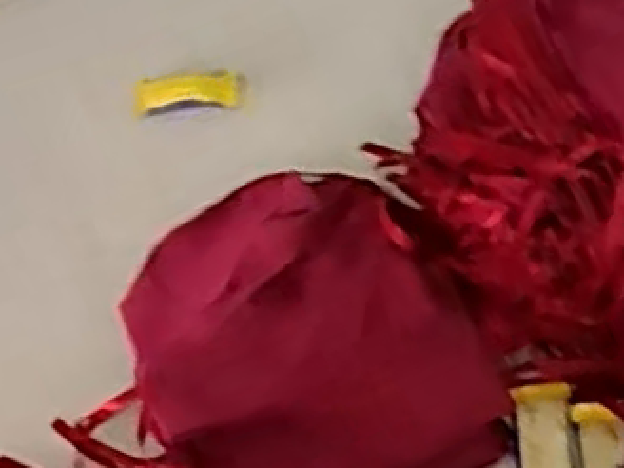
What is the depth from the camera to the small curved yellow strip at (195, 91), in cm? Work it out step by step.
Edge pixels: (133, 98), (244, 88)
Physical span parallel to the image plane ≈ 6.8 cm
Apparent span = √((244 − 133)² + (98 − 88)²) = 111 px
Focal length ≈ 1170 px
Distance from the camera = focal length × physical span / apparent span = 1170 × 6.8 / 111 = 71.7 cm
